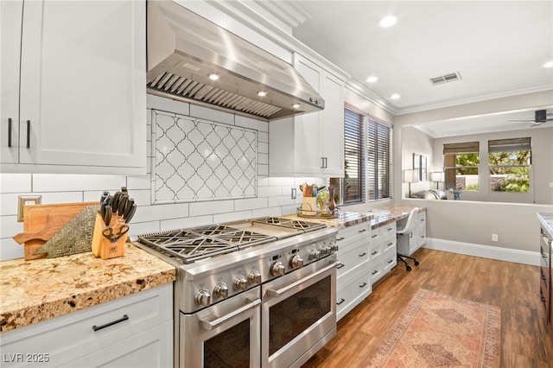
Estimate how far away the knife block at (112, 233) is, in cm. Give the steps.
Edges: (113, 214), (112, 258)
Actual span parallel to the image plane ~ 21.0 cm
Span in the image = sqrt((113 - 112)**2 + (258 - 214)**2) = 44 px
Focal length ~ 260 px
Distance from the camera = focal length * actual span / span in the image = 260 * 21.0 / 44 = 124.1 cm
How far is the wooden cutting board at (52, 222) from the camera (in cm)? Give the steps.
Edges: (26, 260), (87, 202)
Actual span parallel to the image plane ~ 39.5 cm
Span in the image = sqrt((87 - 26)**2 + (260 - 202)**2) = 84 px
Distance from the camera = focal length * actual span / span in the image = 260 * 39.5 / 84 = 122.3 cm
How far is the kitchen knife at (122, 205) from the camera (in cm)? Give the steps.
Edges: (125, 192), (119, 215)
Actual span parallel to the image plane ~ 11.8 cm
Span in the image = sqrt((125 - 119)**2 + (215 - 192)**2) = 24 px
Distance from the camera = focal length * actual span / span in the image = 260 * 11.8 / 24 = 127.8 cm
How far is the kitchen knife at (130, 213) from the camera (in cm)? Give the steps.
Edges: (134, 201), (124, 223)
Actual span parallel to the image plane ~ 12.0 cm
Span in the image = sqrt((134 - 124)**2 + (223 - 201)**2) = 24 px
Distance from the camera = focal length * actual span / span in the image = 260 * 12.0 / 24 = 130.0 cm
